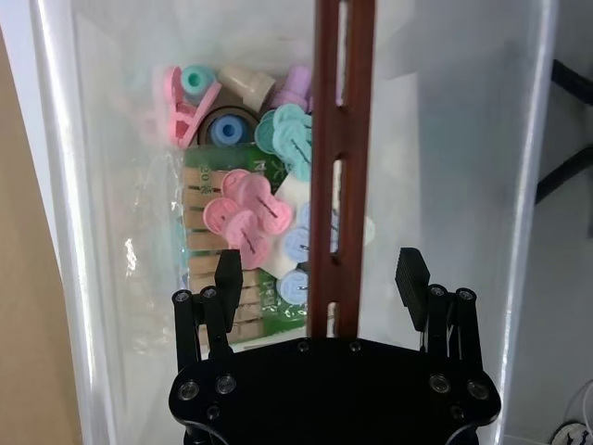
From the camera's viewpoint, the farther of the spot at pixel (x=363, y=366) and the spot at pixel (x=31, y=318) is the spot at pixel (x=31, y=318).
The spot at pixel (x=264, y=305) appears at a camera distance of 11.1 inches.
Measured from the camera, the spot at pixel (x=268, y=129) is 10.3 inches away.
